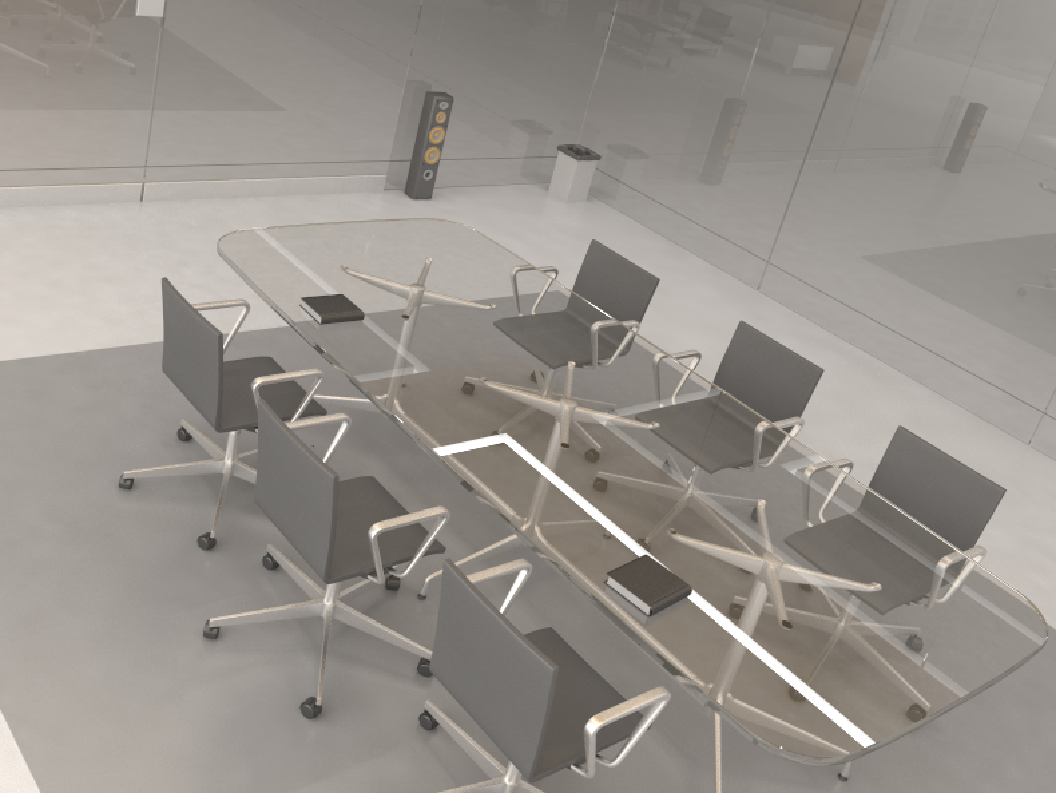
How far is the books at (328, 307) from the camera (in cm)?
429.9
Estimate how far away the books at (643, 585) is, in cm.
317.0
